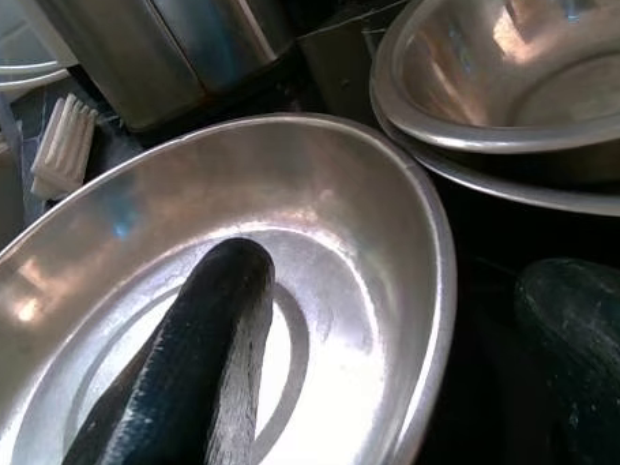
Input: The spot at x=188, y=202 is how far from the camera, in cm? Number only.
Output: 20.9
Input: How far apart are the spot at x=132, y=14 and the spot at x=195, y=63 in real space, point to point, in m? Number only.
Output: 0.036
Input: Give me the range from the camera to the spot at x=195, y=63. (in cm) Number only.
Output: 28.2
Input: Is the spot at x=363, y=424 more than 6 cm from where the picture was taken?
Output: Yep.
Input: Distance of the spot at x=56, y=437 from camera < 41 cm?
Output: Yep.
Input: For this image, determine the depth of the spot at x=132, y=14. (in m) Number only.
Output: 0.264
